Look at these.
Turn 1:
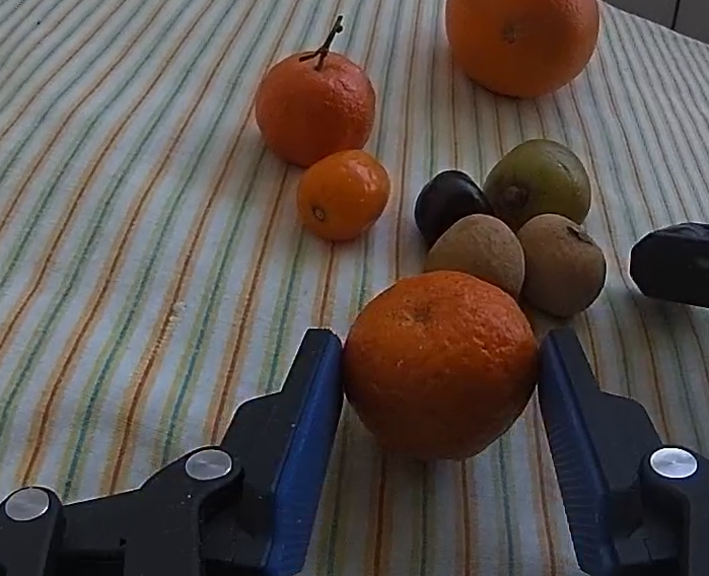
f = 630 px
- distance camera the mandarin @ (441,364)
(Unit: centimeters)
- about 10.9 cm
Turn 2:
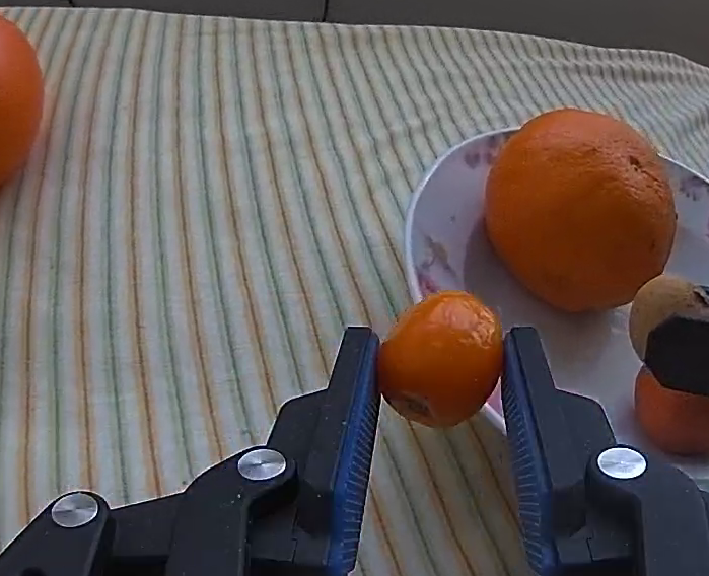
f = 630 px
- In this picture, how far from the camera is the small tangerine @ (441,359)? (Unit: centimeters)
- about 11.0 cm
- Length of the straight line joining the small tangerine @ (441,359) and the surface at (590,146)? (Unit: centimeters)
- about 11.0 cm
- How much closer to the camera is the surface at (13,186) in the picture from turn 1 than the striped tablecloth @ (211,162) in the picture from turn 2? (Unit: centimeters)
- 7.8 cm
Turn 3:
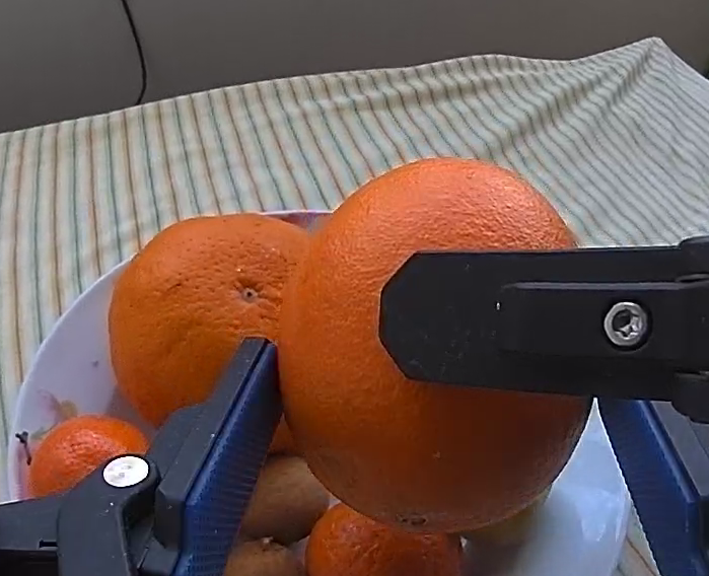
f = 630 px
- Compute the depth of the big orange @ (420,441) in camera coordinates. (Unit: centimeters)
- about 9.3 cm
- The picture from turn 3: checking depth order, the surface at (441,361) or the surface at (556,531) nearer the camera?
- the surface at (441,361)
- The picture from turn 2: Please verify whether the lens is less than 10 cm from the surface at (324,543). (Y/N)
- Y
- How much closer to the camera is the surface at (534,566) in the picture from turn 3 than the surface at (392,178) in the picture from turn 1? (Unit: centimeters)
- 4.3 cm
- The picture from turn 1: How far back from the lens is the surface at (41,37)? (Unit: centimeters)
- about 20.8 cm
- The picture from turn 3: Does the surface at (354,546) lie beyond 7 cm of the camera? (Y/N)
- Y
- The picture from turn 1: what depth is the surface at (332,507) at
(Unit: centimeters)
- about 12.6 cm
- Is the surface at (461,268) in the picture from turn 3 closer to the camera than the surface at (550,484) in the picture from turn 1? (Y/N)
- Y
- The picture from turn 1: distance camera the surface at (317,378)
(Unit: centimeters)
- about 10.6 cm
